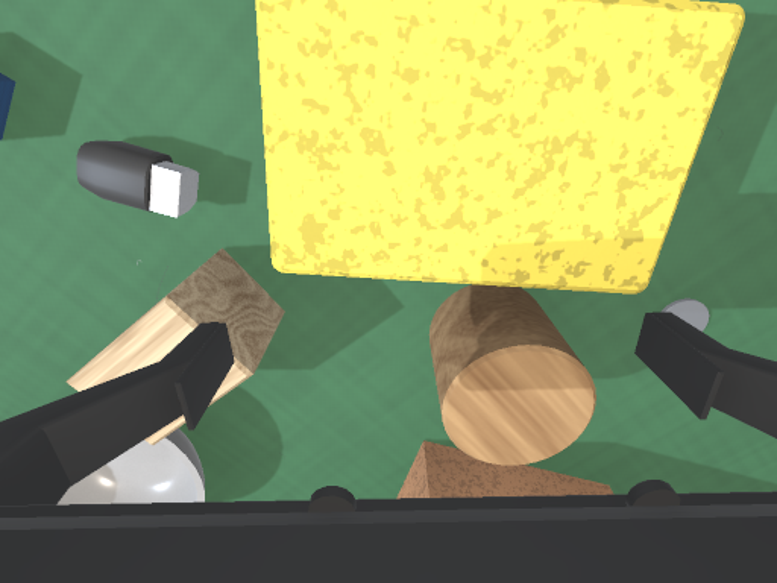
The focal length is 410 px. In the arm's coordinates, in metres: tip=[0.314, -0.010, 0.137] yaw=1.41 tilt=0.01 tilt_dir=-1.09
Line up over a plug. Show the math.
Plug: at (137, 176)
Spot straight below the gripper: (420, 267)
Gap right in the picture ≈ -0.081 m
Gap up in the picture ≈ 0.036 m
Picture right, in the arm's axes = (cos(yaw), sin(yaw)) = (cos(1.41), sin(1.41)) = (0.160, 0.987)
Picture up, in the arm's axes = (-sin(yaw), cos(yaw)) = (-0.987, 0.160)
Move = gap right × picture right + gap up × picture up = -0.081 × (0.160, 0.987) + 0.036 × (-0.987, 0.160) = (-0.048, -0.074) m
New position = tip + move = (0.314, -0.010) + (-0.048, -0.074) = (0.266, -0.084) m
Length of the move = √((-0.048)² + (-0.074)²) = 0.088 m
Lined up already (within 0.02 m)? 0.088 ≥ 0.02, so no
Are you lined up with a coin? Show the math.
Coin: at (689, 311)
Spot straight below the gripper: (420, 267)
Gap right in the picture ≈ 0.099 m
Gap up in the picture ≈ -0.019 m
Picture right, in the arm's axes = (cos(yaw), sin(yaw)) = (cos(1.41), sin(1.41)) = (0.160, 0.987)
Picture up, in the arm's axes = (-sin(yaw), cos(yaw)) = (-0.987, 0.160)
Move = gap right × picture right + gap up × picture up = 0.099 × (0.160, 0.987) + (-0.019) × (-0.987, 0.160) = (0.035, 0.095) m
New position = tip + move = (0.314, -0.010) + (0.035, 0.095) = (0.349, 0.085) m
Length of the move = √(0.035² + 0.095²) = 0.101 m
Lined up (within 0.02 m)? 0.101 ≥ 0.02, so no
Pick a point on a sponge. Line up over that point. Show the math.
Sponge: at (484, 135)
Spot straight below the gripper: (420, 267)
Gap right in the picture ≈ 0.011 m
Gap up in the picture ≈ 0.046 m
Picture right, in the arm's axes = (cos(yaw), sin(yaw)) = (cos(1.41), sin(1.41)) = (0.160, 0.987)
Picture up, in the arm's axes = (-sin(yaw), cos(yaw)) = (-0.987, 0.160)
Move = gap right × picture right + gap up × picture up = 0.011 × (0.160, 0.987) + 0.046 × (-0.987, 0.160) = (-0.044, 0.018) m
New position = tip + move = (0.314, -0.010) + (-0.044, 0.018) = (0.270, 0.008) m
Length of the move = √((-0.044)² + 0.018²) = 0.048 m
Lined up already (within 0.02 m)? 0.048 ≥ 0.02, so no
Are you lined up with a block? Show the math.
Block: at (179, 315)
Spot straight below the gripper: (420, 267)
Gap right in the picture ≈ -0.065 m
Gap up in the picture ≈ 0.004 m
Picture right, in the arm's axes = (cos(yaw), sin(yaw)) = (cos(1.41), sin(1.41)) = (0.160, 0.987)
Picture up, in the arm's axes = (-sin(yaw), cos(yaw)) = (-0.987, 0.160)
Move = gap right × picture right + gap up × picture up = -0.065 × (0.160, 0.987) + 0.004 × (-0.987, 0.160) = (-0.014, -0.064) m
New position = tip + move = (0.314, -0.010) + (-0.014, -0.064) = (0.300, -0.074) m
Length of the move = √((-0.014)² + (-0.064)²) = 0.066 m
Lined up (within 0.02 m)? 0.066 ≥ 0.02, so no
